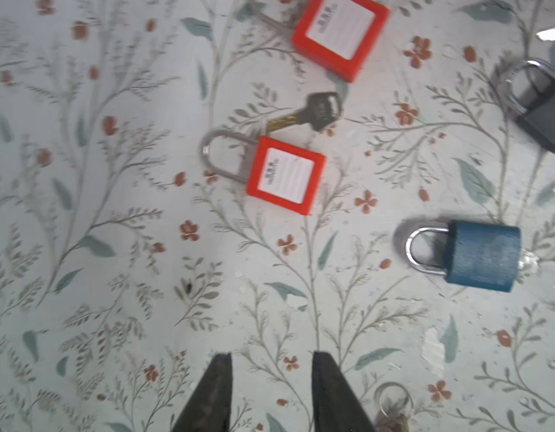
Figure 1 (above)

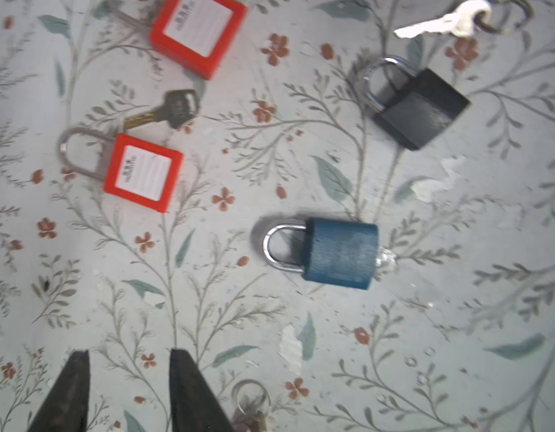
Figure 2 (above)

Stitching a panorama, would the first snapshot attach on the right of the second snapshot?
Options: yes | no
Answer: no
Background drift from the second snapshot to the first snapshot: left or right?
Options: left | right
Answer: right
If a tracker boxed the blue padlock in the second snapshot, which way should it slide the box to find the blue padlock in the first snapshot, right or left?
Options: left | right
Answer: right
